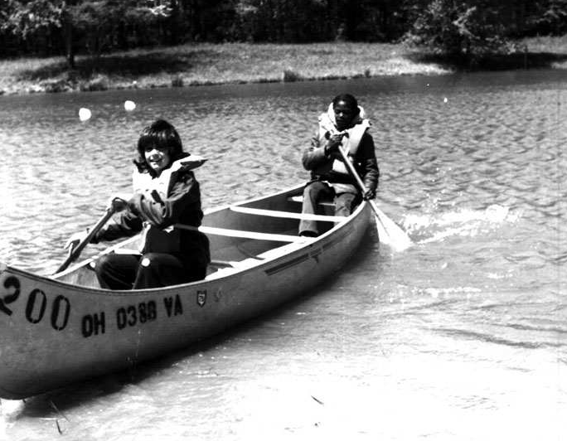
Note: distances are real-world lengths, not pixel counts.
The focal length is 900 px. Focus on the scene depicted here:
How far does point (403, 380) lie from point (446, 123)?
15297mm

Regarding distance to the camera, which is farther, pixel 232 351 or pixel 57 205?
pixel 57 205

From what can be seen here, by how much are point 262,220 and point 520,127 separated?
433 inches

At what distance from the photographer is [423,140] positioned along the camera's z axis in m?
17.8

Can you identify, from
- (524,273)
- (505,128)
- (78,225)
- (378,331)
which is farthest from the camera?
(505,128)

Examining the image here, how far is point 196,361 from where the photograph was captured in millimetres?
6479

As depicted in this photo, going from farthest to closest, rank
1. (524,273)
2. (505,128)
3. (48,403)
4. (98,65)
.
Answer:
(98,65) > (505,128) > (524,273) > (48,403)

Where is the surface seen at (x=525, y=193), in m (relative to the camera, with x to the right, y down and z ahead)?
(3.22, -0.36, 11.99)

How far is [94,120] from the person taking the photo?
81.0 ft

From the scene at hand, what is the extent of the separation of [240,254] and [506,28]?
122 feet

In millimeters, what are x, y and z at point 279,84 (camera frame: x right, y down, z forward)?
(-150, -5461, 36151)

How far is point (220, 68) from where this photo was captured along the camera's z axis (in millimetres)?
40418

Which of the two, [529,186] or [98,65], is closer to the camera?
[529,186]

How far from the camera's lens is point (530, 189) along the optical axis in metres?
12.2

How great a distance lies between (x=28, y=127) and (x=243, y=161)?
968 cm

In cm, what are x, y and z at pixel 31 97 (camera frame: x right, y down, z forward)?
(-977, -478, 3486)

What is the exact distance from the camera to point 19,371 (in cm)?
536

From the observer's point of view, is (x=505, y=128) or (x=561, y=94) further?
(x=561, y=94)

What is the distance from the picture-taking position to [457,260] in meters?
9.09

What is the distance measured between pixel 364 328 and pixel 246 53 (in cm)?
3742

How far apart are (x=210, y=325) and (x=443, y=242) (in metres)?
3.87

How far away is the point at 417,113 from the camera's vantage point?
2289 cm

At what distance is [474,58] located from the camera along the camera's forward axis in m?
42.1
